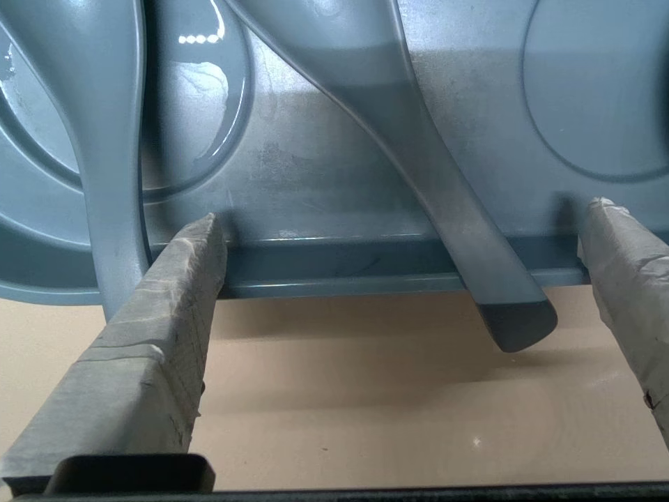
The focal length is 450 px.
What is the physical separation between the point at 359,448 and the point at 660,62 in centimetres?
19.2

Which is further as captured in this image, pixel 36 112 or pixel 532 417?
pixel 532 417

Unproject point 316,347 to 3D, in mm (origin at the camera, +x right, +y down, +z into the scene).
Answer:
(-7, 41, 192)

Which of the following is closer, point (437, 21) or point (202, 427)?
point (437, 21)

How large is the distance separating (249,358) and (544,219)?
13.0 centimetres

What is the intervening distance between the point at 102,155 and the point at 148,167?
0.062 feet

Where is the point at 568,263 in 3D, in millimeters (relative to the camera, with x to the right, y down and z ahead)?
(66, 4, 121)

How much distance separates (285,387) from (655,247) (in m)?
0.153

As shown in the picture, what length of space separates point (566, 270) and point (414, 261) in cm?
4.2

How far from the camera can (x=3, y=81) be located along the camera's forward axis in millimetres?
130

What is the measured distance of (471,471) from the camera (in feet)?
0.699

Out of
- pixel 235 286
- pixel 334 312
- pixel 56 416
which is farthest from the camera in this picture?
pixel 334 312

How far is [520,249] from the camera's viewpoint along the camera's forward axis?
12.7cm

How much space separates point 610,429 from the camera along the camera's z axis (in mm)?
201

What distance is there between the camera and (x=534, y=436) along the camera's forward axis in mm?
205

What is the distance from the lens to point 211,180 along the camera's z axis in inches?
5.24

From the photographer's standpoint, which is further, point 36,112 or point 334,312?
point 334,312

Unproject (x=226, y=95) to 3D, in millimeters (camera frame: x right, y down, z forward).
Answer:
(-29, -43, 126)

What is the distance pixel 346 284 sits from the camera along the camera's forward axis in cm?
12.1

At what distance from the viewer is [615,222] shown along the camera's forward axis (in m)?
0.103

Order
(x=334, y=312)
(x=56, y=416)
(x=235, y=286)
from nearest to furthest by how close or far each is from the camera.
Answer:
1. (x=56, y=416)
2. (x=235, y=286)
3. (x=334, y=312)

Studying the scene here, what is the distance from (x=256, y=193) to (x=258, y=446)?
5.24 inches

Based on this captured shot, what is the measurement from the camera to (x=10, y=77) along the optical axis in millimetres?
129
